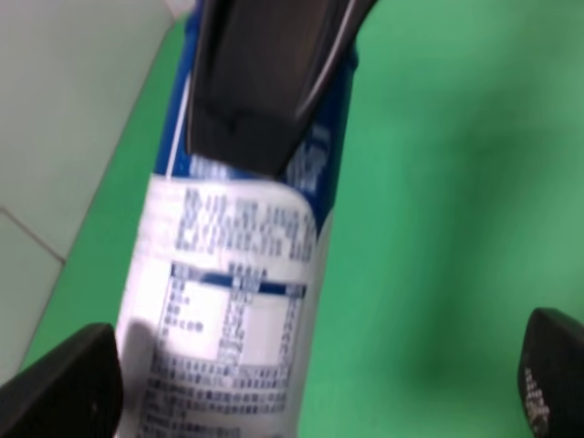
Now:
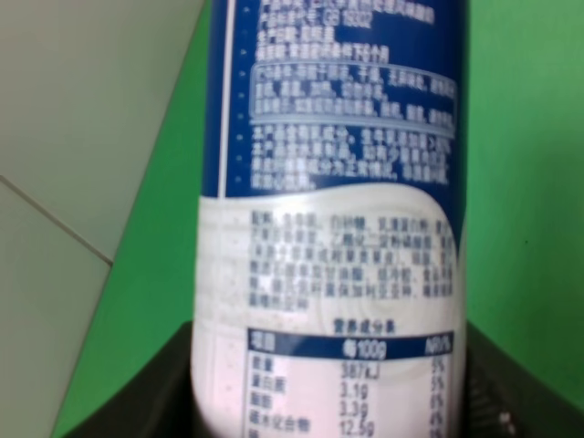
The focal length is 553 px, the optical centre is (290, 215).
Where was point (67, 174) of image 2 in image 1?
[26, 175]
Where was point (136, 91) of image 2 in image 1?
[97, 101]
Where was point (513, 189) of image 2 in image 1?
[429, 211]
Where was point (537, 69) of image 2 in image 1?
[457, 108]
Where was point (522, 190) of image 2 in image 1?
[437, 212]
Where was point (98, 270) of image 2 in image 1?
[52, 266]
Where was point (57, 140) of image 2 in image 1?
[18, 143]
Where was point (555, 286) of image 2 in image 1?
[457, 295]
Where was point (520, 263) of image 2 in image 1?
[430, 274]
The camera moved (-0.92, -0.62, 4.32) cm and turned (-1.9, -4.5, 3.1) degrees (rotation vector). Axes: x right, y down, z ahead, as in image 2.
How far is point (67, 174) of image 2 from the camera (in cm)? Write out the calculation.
In image 1: (26, 175)
Lens distortion: small
Corrected for the turn = (26, 175) rotated by (1.9, 4.5, -3.1) degrees = (75, 171)
Shift in x = 75 − 67 = 8 px, too small to triangulate
Estimated depth ≈ 46.3 cm
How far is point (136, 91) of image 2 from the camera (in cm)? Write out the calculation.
In image 1: (97, 101)
Lens distortion: small
Corrected for the turn = (97, 101) rotated by (1.9, 4.5, -3.1) degrees = (137, 94)
Shift in y = 94 − 91 = 3 px, too small to triangulate
Estimated depth ≈ 52.2 cm
